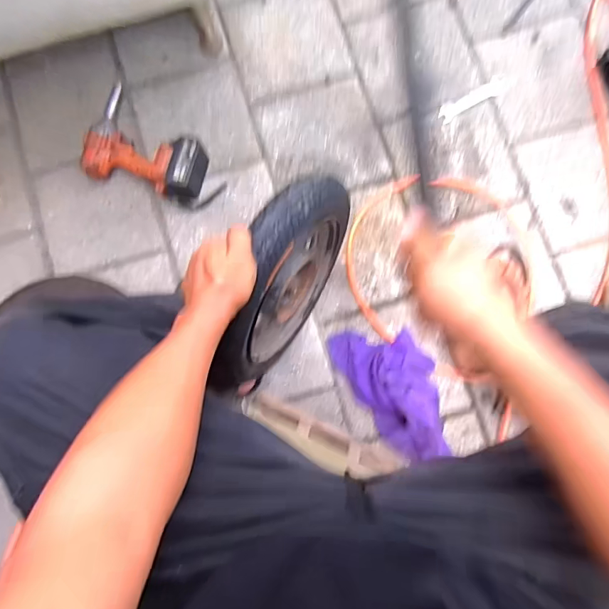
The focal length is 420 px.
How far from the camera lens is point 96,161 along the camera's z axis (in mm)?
847

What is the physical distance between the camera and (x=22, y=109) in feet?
2.953

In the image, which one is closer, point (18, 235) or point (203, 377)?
point (203, 377)

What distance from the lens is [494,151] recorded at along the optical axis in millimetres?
885

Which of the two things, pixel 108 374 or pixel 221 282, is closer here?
pixel 108 374

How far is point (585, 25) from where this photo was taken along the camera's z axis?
0.887 meters

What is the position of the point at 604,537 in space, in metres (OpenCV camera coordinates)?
(0.210, 0.163, 0.295)

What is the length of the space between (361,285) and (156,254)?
1.396 ft

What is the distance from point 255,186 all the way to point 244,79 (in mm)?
246

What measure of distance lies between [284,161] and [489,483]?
71.7 cm

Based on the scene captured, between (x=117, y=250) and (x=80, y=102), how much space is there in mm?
367

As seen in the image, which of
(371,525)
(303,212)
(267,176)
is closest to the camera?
(371,525)

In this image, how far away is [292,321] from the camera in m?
0.794

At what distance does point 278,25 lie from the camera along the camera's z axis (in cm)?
92.2

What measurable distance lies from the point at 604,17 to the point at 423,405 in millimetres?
892

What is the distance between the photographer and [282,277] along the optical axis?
634 millimetres

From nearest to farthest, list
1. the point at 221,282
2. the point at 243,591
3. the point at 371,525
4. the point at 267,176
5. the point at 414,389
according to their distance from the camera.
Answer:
1. the point at 243,591
2. the point at 371,525
3. the point at 221,282
4. the point at 414,389
5. the point at 267,176

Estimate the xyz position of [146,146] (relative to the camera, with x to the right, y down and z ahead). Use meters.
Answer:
(-0.332, -0.332, 0.888)

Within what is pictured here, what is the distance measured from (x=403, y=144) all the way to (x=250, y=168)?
32.7cm

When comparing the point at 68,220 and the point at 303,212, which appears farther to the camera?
the point at 68,220

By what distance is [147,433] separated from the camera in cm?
32.6

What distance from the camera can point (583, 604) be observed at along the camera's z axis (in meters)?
0.375

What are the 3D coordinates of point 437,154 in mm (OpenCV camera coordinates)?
(282, -320, 894)
